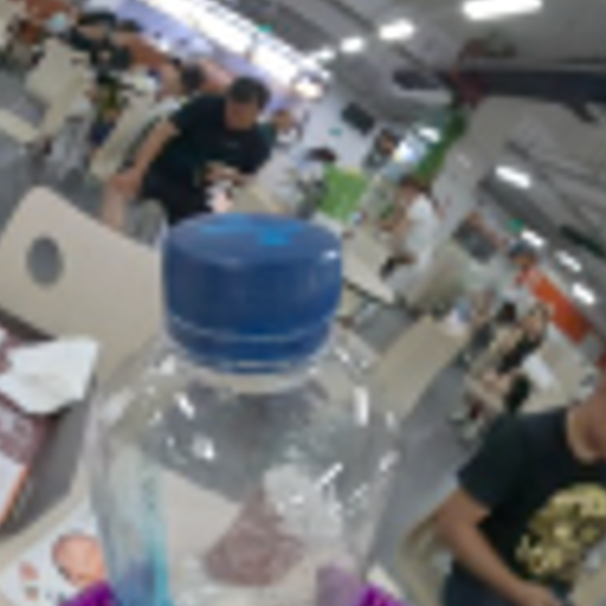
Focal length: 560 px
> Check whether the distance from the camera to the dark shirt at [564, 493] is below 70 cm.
No.
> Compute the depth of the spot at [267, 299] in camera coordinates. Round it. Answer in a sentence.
The z-distance from the camera to the spot at [267, 299] is 8 cm.
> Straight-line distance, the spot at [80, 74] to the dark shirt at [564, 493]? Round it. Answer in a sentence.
A straight line from the spot at [80, 74] to the dark shirt at [564, 493] would be 310 cm long.
